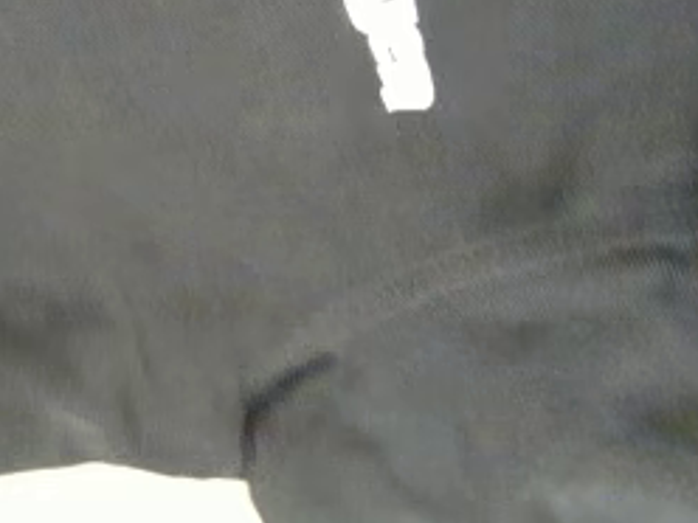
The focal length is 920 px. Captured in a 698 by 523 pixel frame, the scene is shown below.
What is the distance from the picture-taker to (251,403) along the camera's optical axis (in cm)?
20.7

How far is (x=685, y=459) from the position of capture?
0.203 m

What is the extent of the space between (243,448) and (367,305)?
1.81 inches

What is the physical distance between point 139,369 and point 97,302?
1.9 cm

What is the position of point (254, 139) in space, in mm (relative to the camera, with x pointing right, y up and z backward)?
(-19, 24, -183)

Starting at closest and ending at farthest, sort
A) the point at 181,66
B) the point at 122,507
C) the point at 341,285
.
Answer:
the point at 181,66 < the point at 341,285 < the point at 122,507

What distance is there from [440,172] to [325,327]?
4.0 cm

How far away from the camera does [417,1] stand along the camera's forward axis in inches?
6.86

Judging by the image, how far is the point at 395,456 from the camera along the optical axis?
20.7 centimetres

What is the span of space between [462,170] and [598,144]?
25 mm

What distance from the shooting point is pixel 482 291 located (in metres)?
0.196

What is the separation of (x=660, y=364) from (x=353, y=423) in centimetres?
6.2

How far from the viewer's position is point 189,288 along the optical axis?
0.195 meters

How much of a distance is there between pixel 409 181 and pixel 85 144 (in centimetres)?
6.5

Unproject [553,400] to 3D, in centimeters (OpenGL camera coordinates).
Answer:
(4.1, -2.9, -20.3)

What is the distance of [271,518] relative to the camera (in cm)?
21.6

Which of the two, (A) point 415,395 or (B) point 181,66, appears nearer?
(B) point 181,66

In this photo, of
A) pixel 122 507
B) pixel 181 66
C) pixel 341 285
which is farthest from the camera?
pixel 122 507

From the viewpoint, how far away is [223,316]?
198 mm

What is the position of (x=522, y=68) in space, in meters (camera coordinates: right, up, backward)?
(0.031, 0.036, -0.181)

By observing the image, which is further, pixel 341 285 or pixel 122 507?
pixel 122 507

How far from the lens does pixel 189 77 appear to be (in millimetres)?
177
